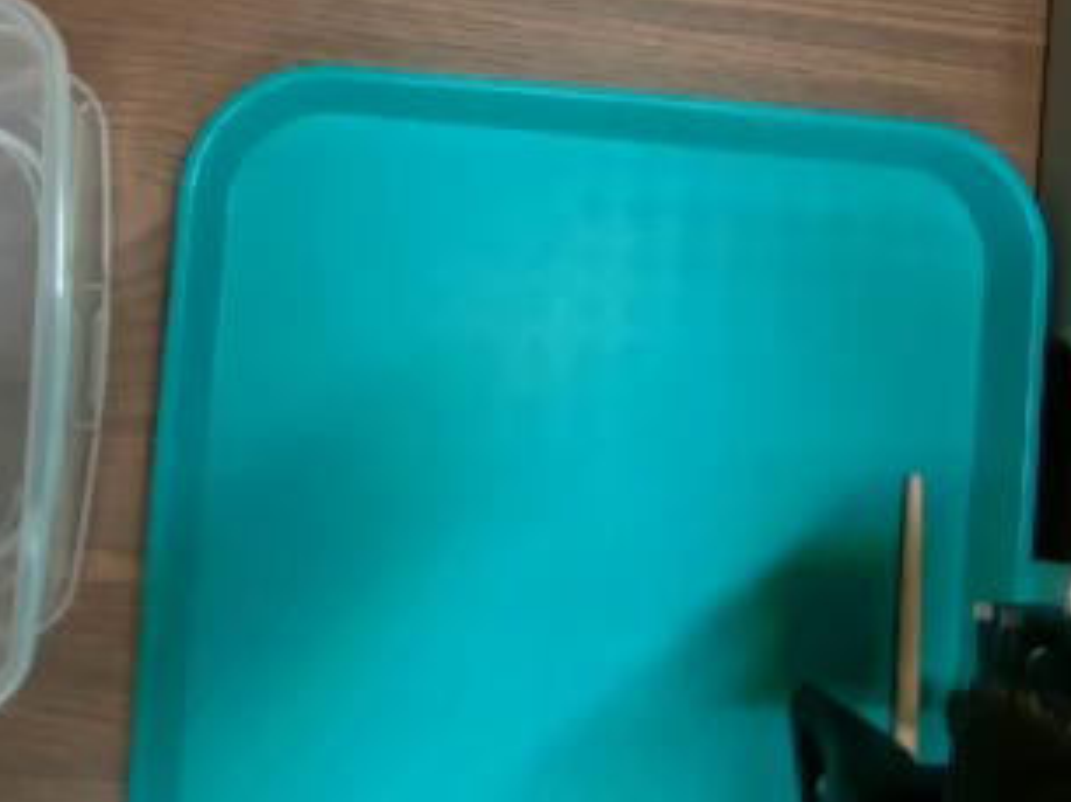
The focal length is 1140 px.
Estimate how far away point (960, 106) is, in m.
0.417
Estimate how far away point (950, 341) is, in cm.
41.2
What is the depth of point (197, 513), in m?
0.387
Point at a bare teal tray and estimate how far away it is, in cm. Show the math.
Position in the image: (593, 330)
Opposite edges: (155, 498), (1024, 562)
Size in pixels = √((1024 − 155)² + (562 − 498)²) = 871 px
Actual size ≈ 30.4 cm
Distance = focal length × actual size / size in pixels = 1140 × 30.4 / 871 = 39.8 cm
